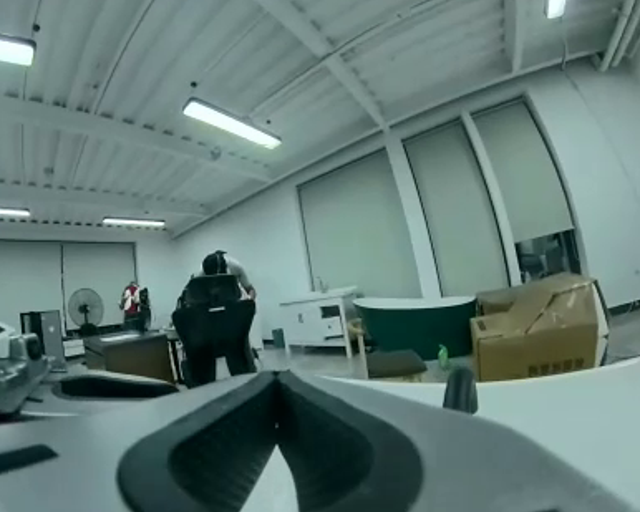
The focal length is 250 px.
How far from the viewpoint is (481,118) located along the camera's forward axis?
8.942 feet

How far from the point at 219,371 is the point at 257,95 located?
2.718 m

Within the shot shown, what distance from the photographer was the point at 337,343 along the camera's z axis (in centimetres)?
312.9

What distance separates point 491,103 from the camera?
8.464ft

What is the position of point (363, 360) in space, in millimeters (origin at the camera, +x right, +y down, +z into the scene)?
(260, 591, 1384)

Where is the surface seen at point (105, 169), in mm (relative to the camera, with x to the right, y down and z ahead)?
(-3118, -1293, 2745)

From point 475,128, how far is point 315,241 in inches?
107.47

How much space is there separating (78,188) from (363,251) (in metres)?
4.730

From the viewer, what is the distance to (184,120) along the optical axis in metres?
2.413

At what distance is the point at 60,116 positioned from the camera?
1462mm

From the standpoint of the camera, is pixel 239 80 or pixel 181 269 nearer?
pixel 239 80

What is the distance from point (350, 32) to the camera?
1823mm

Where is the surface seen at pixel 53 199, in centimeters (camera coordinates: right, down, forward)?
(-423.6, -91.7, 261.6)

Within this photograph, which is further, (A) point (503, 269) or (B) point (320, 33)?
(A) point (503, 269)

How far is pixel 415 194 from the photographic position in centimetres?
317.0

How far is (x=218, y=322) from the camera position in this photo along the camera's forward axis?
1.436m

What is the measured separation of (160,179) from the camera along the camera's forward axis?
3.533 meters

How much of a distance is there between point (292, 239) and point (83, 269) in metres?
4.770

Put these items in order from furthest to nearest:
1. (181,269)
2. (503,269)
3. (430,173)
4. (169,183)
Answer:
1. (181,269)
2. (169,183)
3. (430,173)
4. (503,269)

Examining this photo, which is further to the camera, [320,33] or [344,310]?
[344,310]

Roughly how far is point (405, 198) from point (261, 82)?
2234 mm

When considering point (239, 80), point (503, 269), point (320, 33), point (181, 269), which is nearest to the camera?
point (320, 33)

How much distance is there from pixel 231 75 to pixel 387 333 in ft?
10.039
